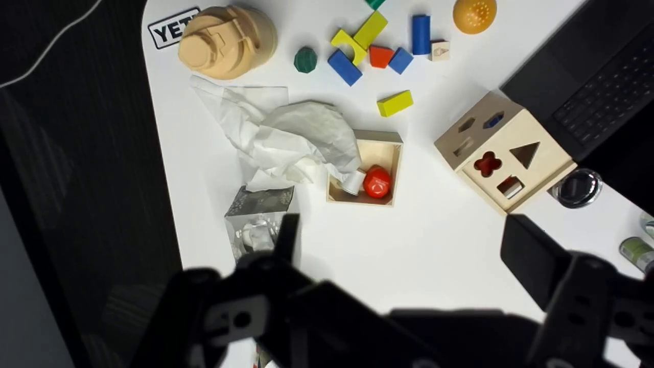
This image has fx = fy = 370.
Query: How far from the camera would you say the yellow block at 396,104 is? Measure in centimeters. Roughly is fine. Don't use digits.
Result: Sixty-nine centimetres
Query: How far from the camera would you say the small open wooden tray at 361,198 is? Measure in centimeters. Roughly is fine. Don't use digits.
Result: Seventy-three centimetres
Query: How far from the camera would you say the blue cylinder at 421,35 is? Measure in centimeters. Roughly is fine. Don't use digits.
Result: Sixty-three centimetres
Query: How far from the camera would you say the red block at 380,56 is? Measure in centimeters. Roughly is fine. Don't use digits.
Result: Sixty-four centimetres
Query: How far from the camera would you say the surface at 398,68 is? Measure in centimeters. Roughly is fine. Don't use digits.
Result: Sixty-six centimetres
